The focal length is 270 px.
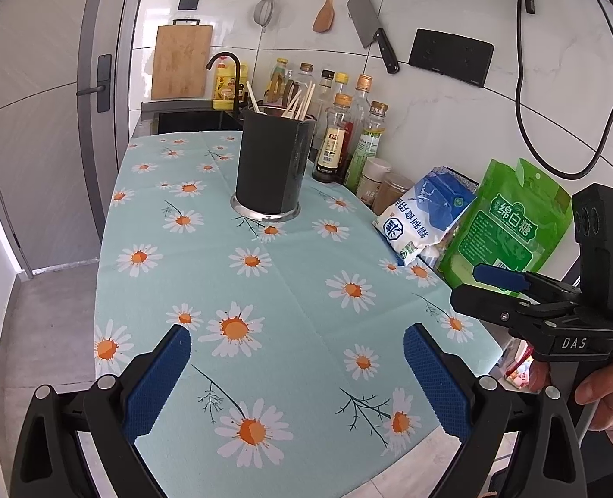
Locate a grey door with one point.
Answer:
(51, 136)

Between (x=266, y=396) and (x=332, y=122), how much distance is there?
1.663ft

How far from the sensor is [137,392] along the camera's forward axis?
0.06m

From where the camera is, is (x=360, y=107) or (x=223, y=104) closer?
(x=360, y=107)

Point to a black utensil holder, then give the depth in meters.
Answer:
(273,163), 0.365 meters

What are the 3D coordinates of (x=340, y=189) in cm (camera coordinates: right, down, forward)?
(7.4, -12.7, 56.3)

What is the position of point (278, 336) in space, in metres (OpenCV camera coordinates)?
(-0.028, 0.089, 0.259)

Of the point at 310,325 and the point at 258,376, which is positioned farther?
the point at 310,325

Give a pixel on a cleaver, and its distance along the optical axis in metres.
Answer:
(370, 29), 0.454 metres

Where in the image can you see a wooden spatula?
[326, 5]

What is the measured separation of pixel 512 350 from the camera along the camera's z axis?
1150 mm

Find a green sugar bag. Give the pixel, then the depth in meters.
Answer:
(508, 228), 0.305 meters

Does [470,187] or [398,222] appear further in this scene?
[398,222]

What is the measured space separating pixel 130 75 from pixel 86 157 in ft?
1.50

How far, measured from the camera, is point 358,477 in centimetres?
15.6

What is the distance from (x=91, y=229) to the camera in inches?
45.39

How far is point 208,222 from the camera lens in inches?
15.04

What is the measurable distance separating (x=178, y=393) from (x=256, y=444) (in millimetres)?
79

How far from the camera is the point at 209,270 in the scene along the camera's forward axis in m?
0.31

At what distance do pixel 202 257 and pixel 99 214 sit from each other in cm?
131.1

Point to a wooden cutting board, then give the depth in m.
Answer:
[181, 61], 0.869 m

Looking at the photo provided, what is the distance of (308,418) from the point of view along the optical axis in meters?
0.20

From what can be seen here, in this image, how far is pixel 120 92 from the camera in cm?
83.1
